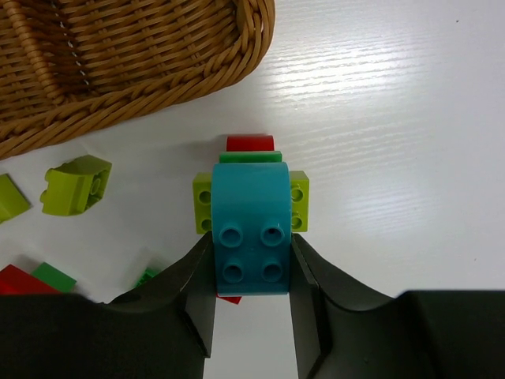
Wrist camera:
The cyan lego @ (251, 193) stays put; if you carried the wicker tray @ (88, 65) there, would you move it right or left across the image?
(1) right (2) left
=> 1
I need the yellow-green brick @ (298, 179) at the wicker tray @ (88, 65). Do I move it left or right in the picture?
(1) left (2) right
=> 1
If the robot picked up the wicker tray @ (88, 65) and set it down at the cyan lego @ (251, 193), would the object move farther from the camera or closer to the camera?
(1) farther (2) closer
=> 2
In image coordinates, must the cyan lego @ (251, 193) move up or down to reach the wicker tray @ (88, 65)?
(1) down (2) up
=> 2
The direction from the wicker tray @ (88, 65) to the yellow-green brick @ (298, 179) in the image: down or up?
(1) up (2) down
=> 2
Would the fingertips stop short of the yellow-green brick @ (298, 179) with the gripper advancing 0.06 m?
(1) No (2) Yes
=> 1
